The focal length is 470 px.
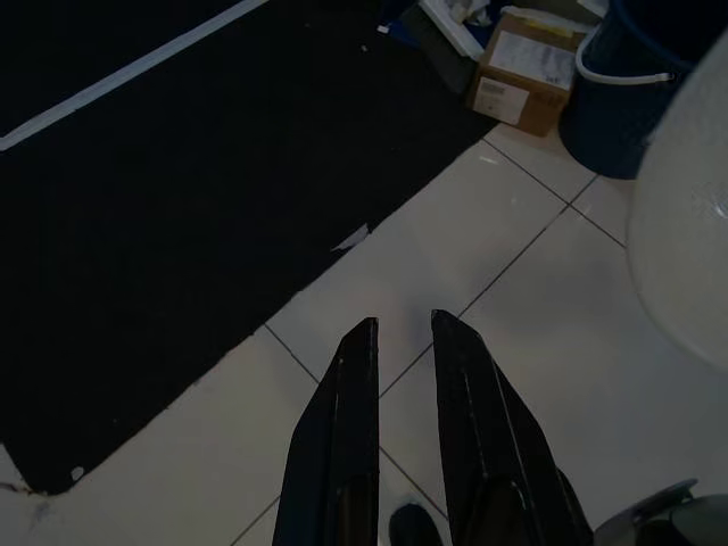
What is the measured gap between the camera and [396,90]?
1003 millimetres

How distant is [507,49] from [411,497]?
0.81 meters

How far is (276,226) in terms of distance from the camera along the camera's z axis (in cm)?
87.6

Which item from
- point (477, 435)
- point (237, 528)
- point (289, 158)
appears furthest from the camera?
point (289, 158)

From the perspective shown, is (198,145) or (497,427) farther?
(198,145)

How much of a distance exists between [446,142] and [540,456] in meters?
0.94

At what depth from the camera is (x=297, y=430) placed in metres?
0.08

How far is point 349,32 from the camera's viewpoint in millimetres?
1074

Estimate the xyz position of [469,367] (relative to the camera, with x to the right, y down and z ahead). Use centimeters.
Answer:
(1.9, 1.7, 8.5)

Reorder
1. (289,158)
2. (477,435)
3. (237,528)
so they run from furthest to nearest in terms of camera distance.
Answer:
(289,158) → (237,528) → (477,435)

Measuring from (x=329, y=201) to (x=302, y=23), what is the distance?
0.50 metres

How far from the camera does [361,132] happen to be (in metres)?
0.96

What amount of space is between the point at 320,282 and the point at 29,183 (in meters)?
0.62

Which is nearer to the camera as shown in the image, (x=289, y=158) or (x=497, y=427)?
(x=497, y=427)

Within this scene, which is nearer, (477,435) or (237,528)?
(477,435)

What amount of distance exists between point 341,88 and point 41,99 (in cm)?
64.8

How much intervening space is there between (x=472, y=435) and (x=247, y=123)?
0.99m

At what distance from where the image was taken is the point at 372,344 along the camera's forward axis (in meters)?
0.10

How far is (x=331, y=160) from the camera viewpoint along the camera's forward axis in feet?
3.06

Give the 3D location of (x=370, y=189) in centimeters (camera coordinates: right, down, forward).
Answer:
(0.4, -16.4, 90.5)

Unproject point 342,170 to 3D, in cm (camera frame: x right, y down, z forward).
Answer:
(-5.0, -20.6, 92.3)

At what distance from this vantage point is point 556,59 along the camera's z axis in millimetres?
867

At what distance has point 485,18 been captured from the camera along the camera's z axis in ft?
3.38
